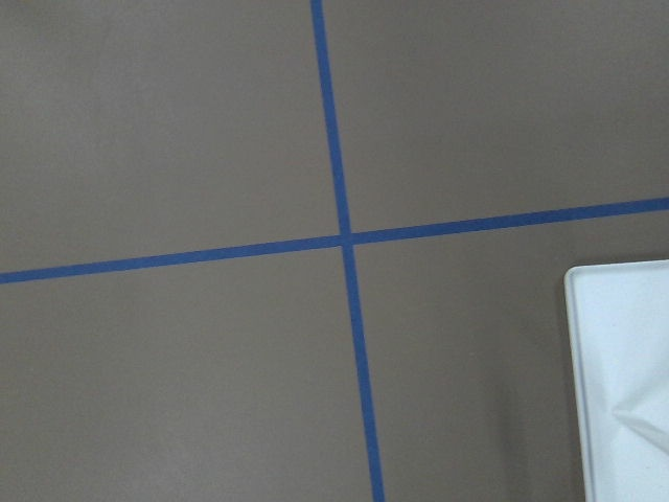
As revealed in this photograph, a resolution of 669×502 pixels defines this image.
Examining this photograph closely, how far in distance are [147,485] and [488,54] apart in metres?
0.473

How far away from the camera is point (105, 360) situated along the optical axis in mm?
438

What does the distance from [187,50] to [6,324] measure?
0.990 feet

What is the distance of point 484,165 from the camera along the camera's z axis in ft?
1.311

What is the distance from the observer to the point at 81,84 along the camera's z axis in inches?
17.43

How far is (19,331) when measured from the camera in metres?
0.448

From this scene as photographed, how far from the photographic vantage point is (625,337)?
1.264ft

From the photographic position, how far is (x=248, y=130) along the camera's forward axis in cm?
42.4

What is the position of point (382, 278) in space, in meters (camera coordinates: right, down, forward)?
(0.040, 0.021, 0.409)

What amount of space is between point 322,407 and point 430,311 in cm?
12.3

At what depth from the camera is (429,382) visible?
1.325ft

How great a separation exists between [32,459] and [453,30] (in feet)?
1.748

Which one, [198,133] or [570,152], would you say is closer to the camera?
[570,152]

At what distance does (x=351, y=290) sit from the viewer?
412 mm

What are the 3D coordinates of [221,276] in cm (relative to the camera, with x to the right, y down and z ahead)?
(-10.0, 2.0, 42.5)

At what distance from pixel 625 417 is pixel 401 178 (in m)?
0.261

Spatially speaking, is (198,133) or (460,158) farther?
(198,133)

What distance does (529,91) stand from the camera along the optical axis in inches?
15.57

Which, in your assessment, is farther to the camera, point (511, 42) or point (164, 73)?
point (164, 73)

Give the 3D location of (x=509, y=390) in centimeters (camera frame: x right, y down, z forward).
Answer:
(14.2, 11.1, 39.6)

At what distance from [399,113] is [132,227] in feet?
0.838
